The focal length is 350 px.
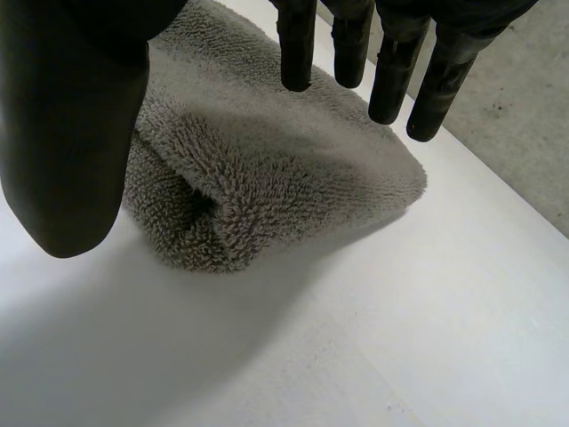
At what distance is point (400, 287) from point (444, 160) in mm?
305

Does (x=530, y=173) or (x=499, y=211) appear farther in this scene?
(x=530, y=173)

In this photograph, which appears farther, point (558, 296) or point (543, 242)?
point (543, 242)

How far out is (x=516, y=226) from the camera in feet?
1.47

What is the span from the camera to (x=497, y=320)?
10.57 inches

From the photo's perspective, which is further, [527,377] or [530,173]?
[530,173]

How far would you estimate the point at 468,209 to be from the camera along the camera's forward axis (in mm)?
395

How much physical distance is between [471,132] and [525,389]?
478 mm

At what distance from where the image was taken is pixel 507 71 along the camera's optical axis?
54.7 cm

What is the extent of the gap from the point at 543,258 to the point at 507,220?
0.195ft

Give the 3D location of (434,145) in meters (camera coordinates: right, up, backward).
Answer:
(0.225, 0.096, -0.513)

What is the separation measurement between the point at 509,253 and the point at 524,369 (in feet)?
0.51

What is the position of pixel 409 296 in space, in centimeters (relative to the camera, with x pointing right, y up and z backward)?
(8.9, -6.0, -24.2)

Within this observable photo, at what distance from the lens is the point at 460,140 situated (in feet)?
2.01

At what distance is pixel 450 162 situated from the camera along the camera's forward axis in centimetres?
49.3

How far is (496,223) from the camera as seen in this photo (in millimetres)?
413

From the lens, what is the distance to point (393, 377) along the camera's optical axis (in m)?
0.20
